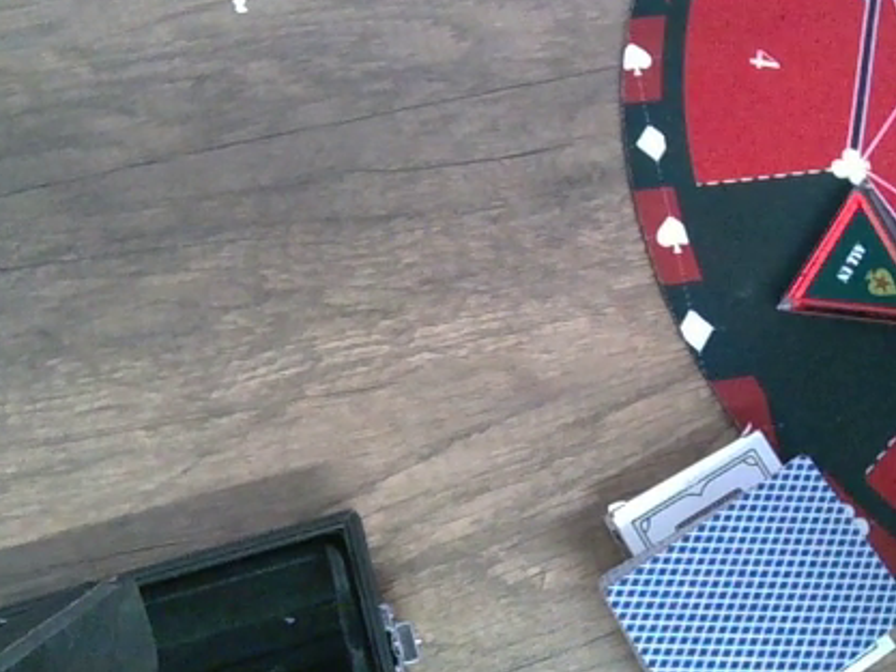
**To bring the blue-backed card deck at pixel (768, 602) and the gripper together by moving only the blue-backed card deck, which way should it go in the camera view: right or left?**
left

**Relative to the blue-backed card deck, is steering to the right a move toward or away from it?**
toward

